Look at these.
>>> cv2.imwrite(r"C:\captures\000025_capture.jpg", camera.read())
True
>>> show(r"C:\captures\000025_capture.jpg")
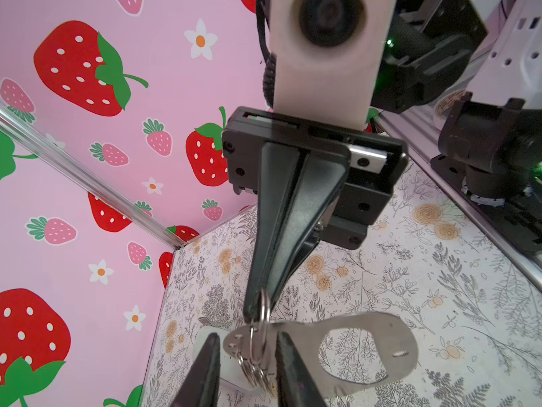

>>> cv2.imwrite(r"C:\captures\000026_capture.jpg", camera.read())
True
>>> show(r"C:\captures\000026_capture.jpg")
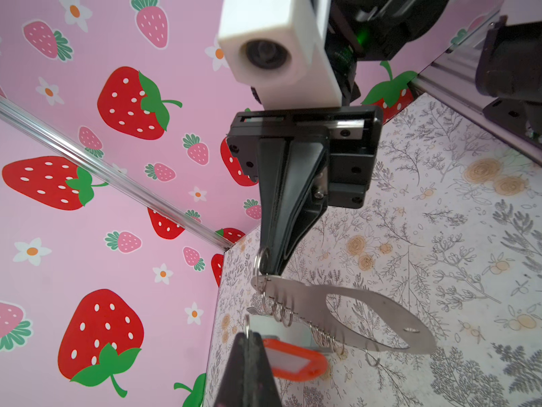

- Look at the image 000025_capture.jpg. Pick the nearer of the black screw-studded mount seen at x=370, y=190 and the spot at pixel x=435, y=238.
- the black screw-studded mount seen at x=370, y=190
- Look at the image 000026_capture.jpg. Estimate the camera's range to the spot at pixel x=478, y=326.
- approximately 10.8 inches
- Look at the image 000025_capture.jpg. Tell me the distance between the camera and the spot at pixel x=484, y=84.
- approximately 11.2 inches
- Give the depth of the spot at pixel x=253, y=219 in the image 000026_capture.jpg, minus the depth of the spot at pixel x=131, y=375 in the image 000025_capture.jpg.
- 12.5 inches
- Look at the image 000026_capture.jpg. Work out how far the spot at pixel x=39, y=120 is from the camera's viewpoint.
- approximately 23.0 inches
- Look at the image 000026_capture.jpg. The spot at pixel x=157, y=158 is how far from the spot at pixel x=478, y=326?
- approximately 29.3 inches
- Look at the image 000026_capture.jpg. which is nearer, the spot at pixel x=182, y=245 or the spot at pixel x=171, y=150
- the spot at pixel x=171, y=150
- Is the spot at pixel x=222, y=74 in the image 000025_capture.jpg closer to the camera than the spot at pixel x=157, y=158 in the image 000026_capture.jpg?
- yes
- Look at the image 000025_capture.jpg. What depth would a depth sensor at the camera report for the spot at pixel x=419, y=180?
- approximately 17.7 inches
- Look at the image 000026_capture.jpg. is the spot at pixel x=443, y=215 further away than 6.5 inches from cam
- yes
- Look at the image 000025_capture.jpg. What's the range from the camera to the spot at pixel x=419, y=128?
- approximately 20.4 inches
